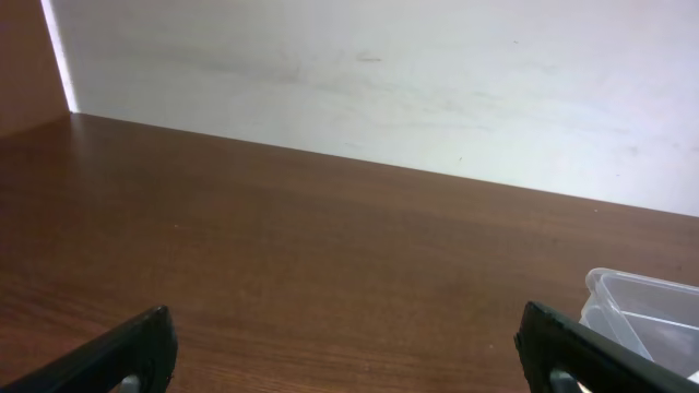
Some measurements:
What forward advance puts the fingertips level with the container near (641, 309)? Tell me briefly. About 12.3 centimetres along the axis.
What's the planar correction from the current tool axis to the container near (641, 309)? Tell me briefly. The gripper should go 21.2 centimetres right and 11.4 centimetres down.
